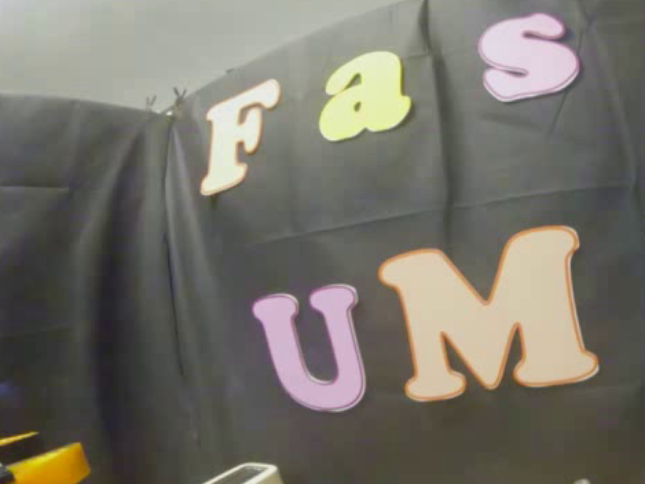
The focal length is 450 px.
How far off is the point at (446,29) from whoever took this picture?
92.4 centimetres.
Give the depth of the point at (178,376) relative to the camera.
118.2 centimetres.
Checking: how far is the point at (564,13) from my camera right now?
78.4 centimetres.
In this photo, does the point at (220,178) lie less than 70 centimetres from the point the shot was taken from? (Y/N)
N.
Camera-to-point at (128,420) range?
103.5 centimetres.
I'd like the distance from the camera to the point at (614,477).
58.0 centimetres.
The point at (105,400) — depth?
100.5 centimetres.
